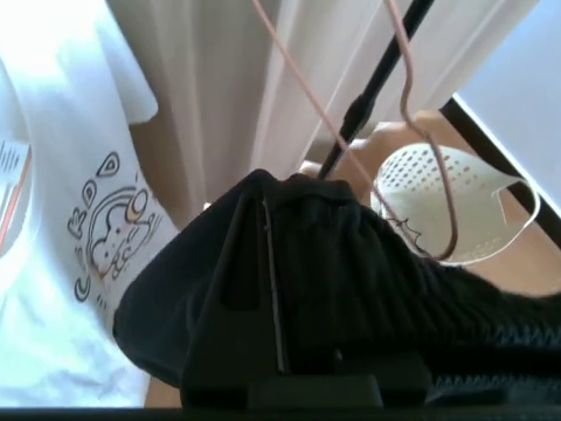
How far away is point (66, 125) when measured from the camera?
0.331 metres

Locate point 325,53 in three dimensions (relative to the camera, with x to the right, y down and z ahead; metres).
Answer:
(0.092, -0.329, 0.807)

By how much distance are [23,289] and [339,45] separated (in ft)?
2.360

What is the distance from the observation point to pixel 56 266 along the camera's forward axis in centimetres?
33.9

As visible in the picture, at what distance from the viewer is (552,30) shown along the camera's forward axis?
1207 mm

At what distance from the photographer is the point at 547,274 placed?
4.817 ft

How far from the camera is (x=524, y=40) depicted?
1284 mm

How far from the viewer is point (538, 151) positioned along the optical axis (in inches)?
55.86

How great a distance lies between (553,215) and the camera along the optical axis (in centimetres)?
147.9

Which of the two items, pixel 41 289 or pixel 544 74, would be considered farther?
pixel 544 74

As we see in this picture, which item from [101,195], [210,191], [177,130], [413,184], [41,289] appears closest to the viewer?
[41,289]

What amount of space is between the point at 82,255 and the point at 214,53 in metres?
0.410

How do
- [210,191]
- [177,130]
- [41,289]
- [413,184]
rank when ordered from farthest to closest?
[413,184], [210,191], [177,130], [41,289]

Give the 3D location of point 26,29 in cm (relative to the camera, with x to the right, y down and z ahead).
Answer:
(-19.0, -13.5, 27.0)

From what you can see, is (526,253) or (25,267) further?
(526,253)

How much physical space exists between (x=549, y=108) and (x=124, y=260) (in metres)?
1.411

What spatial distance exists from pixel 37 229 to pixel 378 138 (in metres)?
1.470

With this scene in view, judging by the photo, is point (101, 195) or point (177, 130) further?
point (177, 130)

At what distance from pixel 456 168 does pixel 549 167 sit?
0.424 meters

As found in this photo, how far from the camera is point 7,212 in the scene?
0.842ft

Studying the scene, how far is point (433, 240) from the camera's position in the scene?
1.392 m

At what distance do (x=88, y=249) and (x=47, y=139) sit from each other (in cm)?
17.1

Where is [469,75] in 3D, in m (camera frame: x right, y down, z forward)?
(0.704, -0.507, 1.477)
